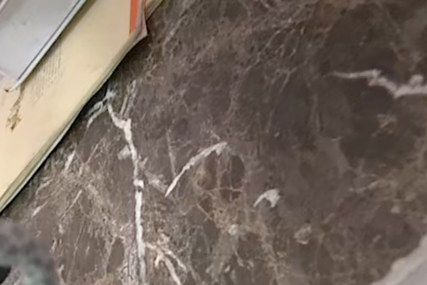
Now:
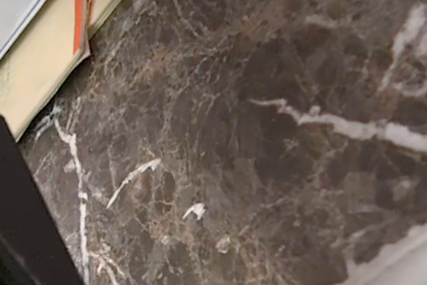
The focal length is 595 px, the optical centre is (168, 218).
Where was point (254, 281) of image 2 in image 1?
[342, 276]
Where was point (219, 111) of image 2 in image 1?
[296, 88]
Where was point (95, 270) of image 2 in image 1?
[153, 262]
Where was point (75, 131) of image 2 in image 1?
[130, 116]
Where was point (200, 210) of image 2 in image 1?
[274, 196]
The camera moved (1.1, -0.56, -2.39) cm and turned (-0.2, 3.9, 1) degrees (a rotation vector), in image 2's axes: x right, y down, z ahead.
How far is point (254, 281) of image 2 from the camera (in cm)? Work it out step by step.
In image 1: (342, 276)
Lens distortion: small
Without the rotation = (342, 276) rotated by (0.2, -3.9, -1) degrees = (300, 270)
Disparity in x = 300 − 254 = 46 px
Pixels from centre = 300 − 168 = 132 px
Depth = (focal length × move right − pixels from centre × move ahead) ÷ disparity = (595 × 1.1 − 132 × (-2.39)) ÷ 46 = (654.5 − (-315.48)) ÷ 46 = 969.98 ÷ 46 = 21.1 cm
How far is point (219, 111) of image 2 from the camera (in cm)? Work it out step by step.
In image 1: (296, 88)
Lens distortion: small, but non-square pixels can throw off triangulation
Estimated depth ≈ 25.6 cm
